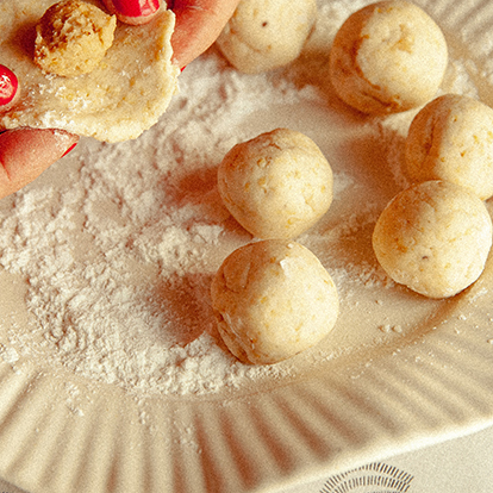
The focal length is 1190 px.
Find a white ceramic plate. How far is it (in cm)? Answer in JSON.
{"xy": [360, 363], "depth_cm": 36.6}
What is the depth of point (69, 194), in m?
0.409
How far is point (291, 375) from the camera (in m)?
0.366
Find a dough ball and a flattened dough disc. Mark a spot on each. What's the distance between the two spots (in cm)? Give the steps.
Dough ball: at (273, 301), depth ≈ 35.2 cm
Flattened dough disc: at (85, 94), depth ≈ 38.1 cm
Gap across the image ≈ 8.6 cm
Depth gap = 38.1 − 35.2 = 2.9 cm
Total distance = √(gap across the image² + depth gap²) = √(8.6² + 2.9²) = 9.1 cm
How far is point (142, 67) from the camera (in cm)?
37.9
